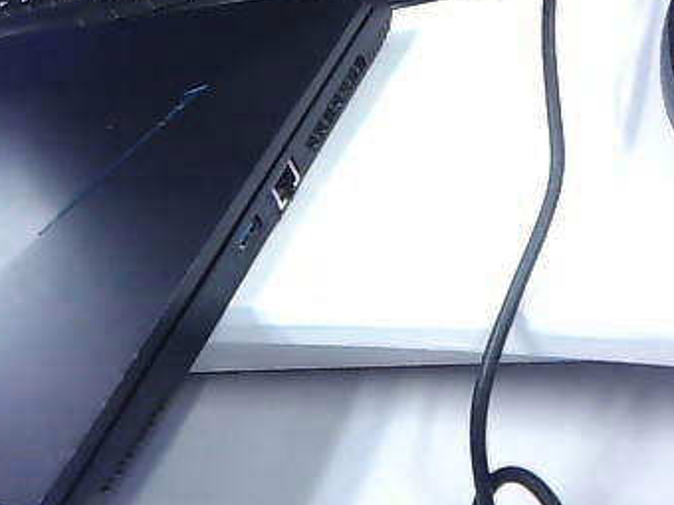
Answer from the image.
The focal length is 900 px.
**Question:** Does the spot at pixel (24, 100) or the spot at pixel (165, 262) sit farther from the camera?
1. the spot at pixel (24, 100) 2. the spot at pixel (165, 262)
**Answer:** 1. the spot at pixel (24, 100)

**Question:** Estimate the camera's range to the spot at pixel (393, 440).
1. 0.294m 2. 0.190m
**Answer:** 1. 0.294m

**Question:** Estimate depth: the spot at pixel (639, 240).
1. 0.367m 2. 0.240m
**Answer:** 2. 0.240m

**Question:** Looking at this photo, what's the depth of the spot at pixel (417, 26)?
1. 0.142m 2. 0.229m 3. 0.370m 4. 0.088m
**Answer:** 3. 0.370m

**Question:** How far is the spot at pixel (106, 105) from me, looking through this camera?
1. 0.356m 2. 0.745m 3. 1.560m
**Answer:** 1. 0.356m

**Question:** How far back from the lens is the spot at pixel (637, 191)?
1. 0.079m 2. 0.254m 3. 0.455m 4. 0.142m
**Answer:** 2. 0.254m

